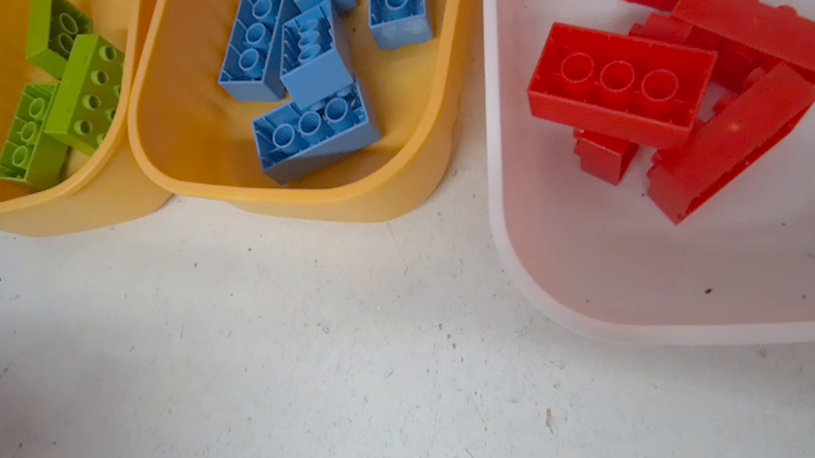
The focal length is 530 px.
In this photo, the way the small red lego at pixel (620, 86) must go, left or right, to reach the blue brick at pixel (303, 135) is left.
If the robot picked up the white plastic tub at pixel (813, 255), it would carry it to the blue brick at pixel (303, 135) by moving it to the left in the frame.
